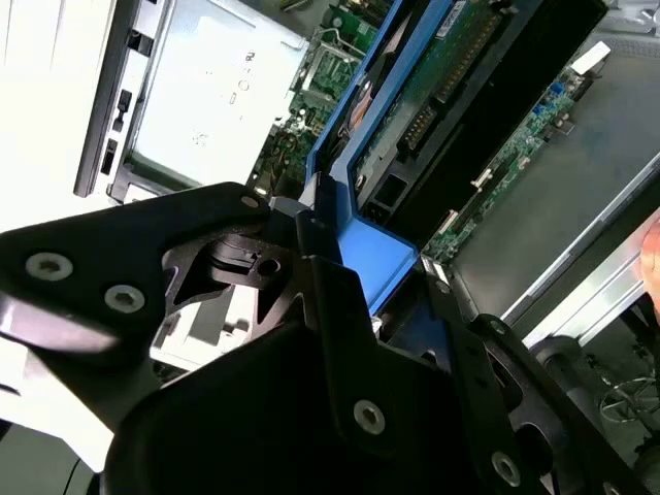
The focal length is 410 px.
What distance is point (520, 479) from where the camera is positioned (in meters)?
0.07

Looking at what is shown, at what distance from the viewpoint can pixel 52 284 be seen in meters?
0.06

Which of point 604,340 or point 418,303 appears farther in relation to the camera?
point 604,340

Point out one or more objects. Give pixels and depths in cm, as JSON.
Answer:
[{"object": "blue side rails", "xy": [384, 263], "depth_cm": 12.9}]

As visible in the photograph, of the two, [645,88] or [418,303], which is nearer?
[418,303]

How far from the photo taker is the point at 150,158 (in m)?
0.27

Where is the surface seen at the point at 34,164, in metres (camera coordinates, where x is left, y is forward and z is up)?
(0.193, 0.265, 0.053)

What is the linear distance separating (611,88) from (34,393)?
455 millimetres

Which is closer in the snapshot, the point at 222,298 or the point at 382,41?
the point at 382,41

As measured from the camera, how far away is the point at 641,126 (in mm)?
317

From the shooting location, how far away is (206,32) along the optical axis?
0.23m

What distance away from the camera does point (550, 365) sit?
583mm

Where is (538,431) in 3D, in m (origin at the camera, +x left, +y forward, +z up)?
(-0.052, 0.099, -0.046)

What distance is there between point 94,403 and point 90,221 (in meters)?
0.04

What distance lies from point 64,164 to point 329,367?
268 mm

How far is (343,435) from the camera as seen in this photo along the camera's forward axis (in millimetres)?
60

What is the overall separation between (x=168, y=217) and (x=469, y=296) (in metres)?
0.38

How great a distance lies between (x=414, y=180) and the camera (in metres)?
0.12
